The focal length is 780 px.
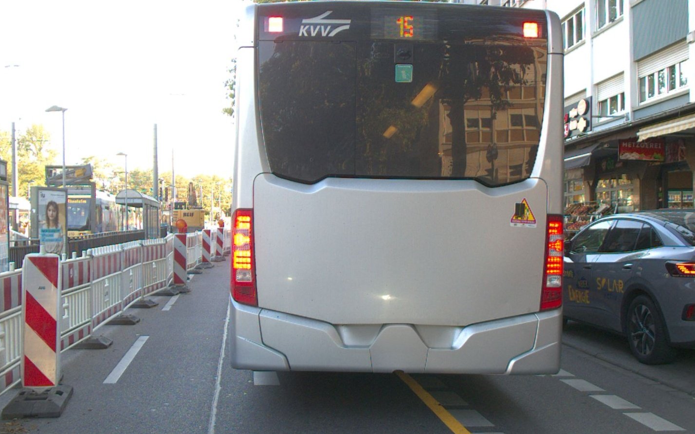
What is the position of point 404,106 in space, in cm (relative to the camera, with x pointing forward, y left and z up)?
(577, -42, 77)

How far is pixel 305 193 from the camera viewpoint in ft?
18.7

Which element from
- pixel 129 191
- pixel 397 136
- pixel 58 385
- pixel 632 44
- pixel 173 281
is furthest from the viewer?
pixel 129 191

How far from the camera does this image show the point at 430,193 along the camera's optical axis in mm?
5748

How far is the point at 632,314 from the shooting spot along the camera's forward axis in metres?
9.02

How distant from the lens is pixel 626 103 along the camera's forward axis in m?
22.9

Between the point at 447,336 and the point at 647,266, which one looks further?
the point at 647,266

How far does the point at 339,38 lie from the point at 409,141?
34.6 inches

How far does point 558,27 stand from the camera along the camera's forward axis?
19.0 ft

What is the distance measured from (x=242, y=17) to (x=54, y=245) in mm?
17793

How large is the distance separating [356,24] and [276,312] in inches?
82.1

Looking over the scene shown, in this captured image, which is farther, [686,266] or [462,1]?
[686,266]

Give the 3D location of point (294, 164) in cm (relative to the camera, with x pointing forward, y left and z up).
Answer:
(560, 38, 36)

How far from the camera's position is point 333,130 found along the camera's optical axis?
5.69m

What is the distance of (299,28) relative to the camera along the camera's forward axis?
224 inches

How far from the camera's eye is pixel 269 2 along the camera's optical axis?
5.81 metres

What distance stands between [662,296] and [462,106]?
3844 millimetres

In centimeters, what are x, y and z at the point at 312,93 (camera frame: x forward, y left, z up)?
(570, 26, 86)

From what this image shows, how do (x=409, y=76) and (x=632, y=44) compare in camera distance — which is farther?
(x=632, y=44)

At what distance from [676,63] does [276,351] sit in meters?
18.0

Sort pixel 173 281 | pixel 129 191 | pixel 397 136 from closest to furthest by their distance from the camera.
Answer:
pixel 397 136, pixel 173 281, pixel 129 191

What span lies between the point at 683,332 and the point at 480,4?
4.21 metres

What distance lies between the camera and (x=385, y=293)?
18.7 ft
